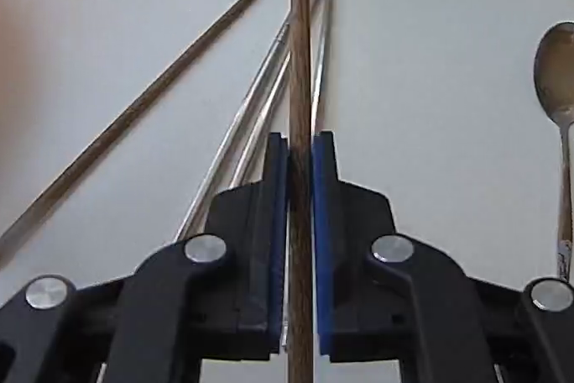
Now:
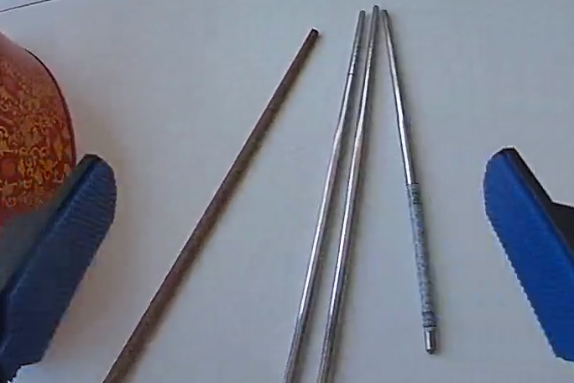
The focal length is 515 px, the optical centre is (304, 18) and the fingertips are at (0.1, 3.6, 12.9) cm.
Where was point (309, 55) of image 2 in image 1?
[242, 11]
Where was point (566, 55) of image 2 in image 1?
[503, 80]
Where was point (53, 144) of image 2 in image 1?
out of view
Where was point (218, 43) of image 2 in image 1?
out of view
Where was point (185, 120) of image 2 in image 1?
[103, 45]
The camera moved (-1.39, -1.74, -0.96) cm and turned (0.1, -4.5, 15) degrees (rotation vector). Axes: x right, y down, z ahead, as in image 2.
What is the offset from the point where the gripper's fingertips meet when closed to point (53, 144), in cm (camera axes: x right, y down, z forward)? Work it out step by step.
Same point in image 1: out of view, so can't triangulate
Estimated depth ≈ 27.9 cm
Right of the camera ≈ -15.2 cm
Down from the camera ≈ 7.6 cm
Offset = (right, down, depth) − fingertips = (-15.2, 7.6, 27.9) − (0.1, 3.6, 12.9) = (-15.3, 4.0, 15.0) cm
Between the fingers? no
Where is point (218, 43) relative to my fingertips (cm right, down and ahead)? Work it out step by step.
Same point in image 1: out of view, so can't triangulate
Estimated depth ≈ 31.2 cm
Right of the camera = (x − centre x) × depth / focal length = (218 − 304) × 31.2 / 515 = -5.2 cm
Down from the camera = (y − centre y) × depth / focal length = (43 − 18) × 31.2 / 515 = 1.5 cm
Offset = (right, down, depth) − fingertips = (-5.2, 1.5, 31.2) − (0.1, 3.6, 12.9) = (-5.3, -2.1, 18.3) cm
Between the fingers? no
